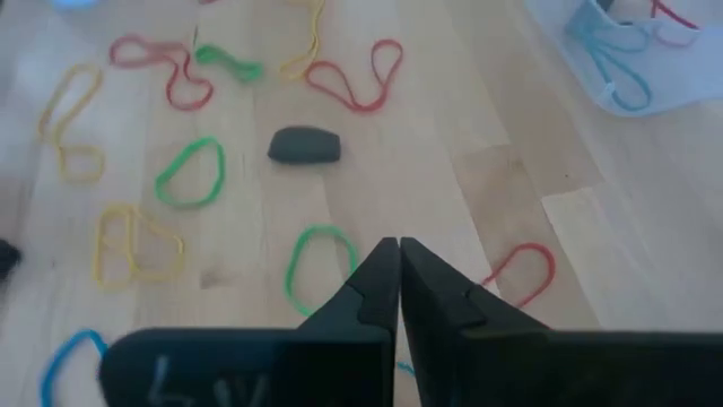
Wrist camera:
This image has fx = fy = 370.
The small black block seen at <305, 145> is roughly 2.6cm across.
The small black block seen at <305, 145> appears at a camera distance of 26.6cm.
The distance from the camera to the red strip seen at <159, 50> comes out to 35.5cm.
End to end, the small black block seen at <305, 145> spans about 5.0cm.
